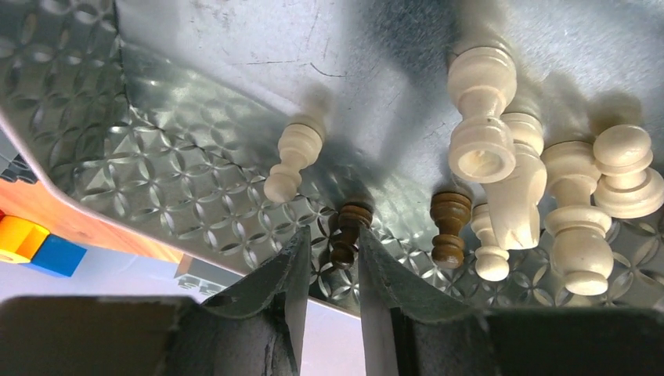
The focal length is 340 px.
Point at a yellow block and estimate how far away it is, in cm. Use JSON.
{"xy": [23, 235], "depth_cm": 31.1}
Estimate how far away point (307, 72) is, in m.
0.10
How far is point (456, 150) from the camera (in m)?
0.07
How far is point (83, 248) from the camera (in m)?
0.36
